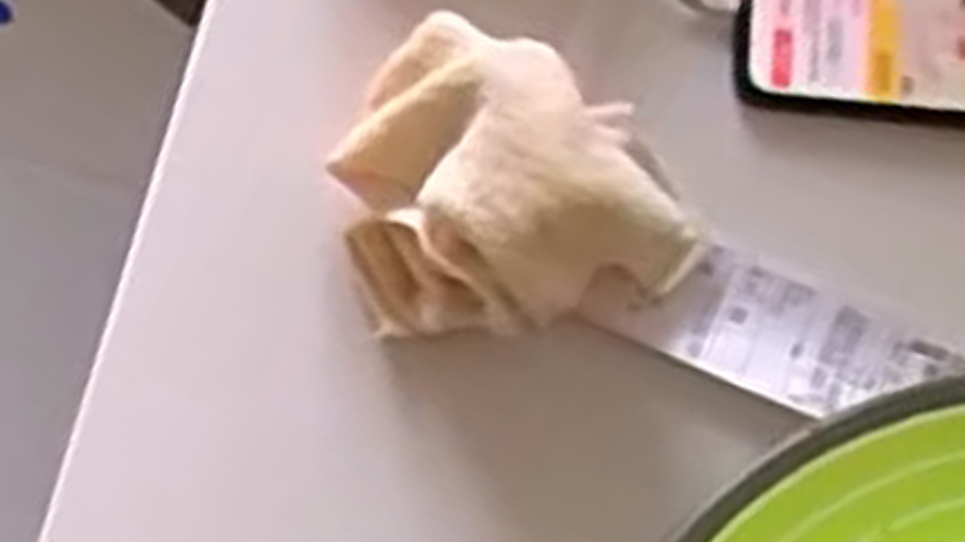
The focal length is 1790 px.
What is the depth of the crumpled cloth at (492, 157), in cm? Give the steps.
Edges: (343, 240), (702, 240)
True size ~ 12.2 cm
Size in the image = 702 - 343 = 359 px
Depth = focal length * true size / size in the image = 1790 * 12.2 / 359 = 60.8 cm
